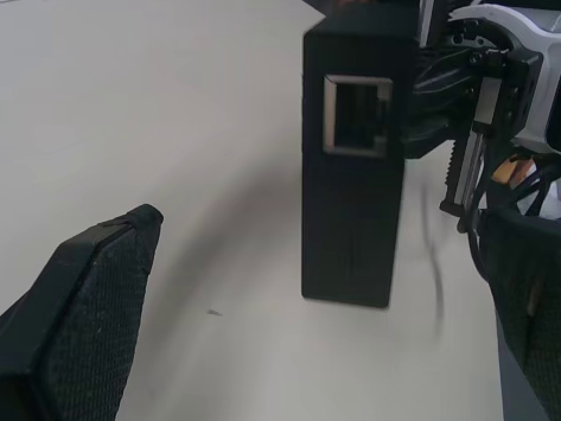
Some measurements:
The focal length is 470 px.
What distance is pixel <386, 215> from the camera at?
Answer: 10.6 cm
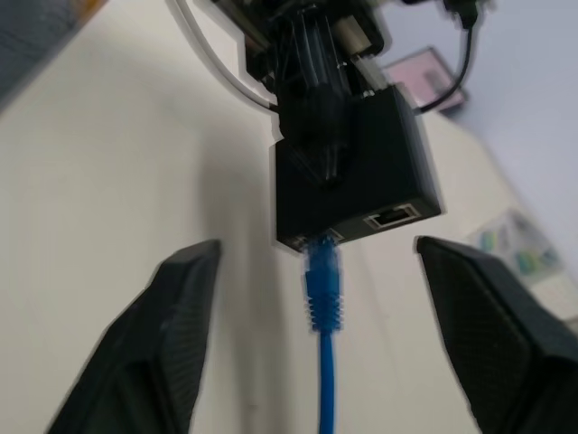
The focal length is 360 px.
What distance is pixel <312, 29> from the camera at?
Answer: 13.6 cm
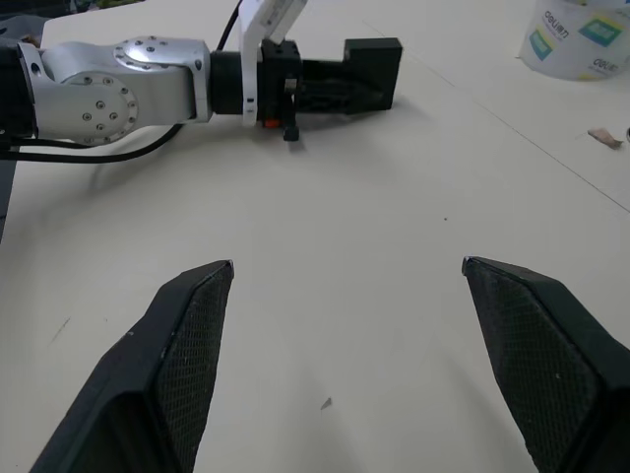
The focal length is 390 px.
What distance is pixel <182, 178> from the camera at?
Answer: 30.4 cm
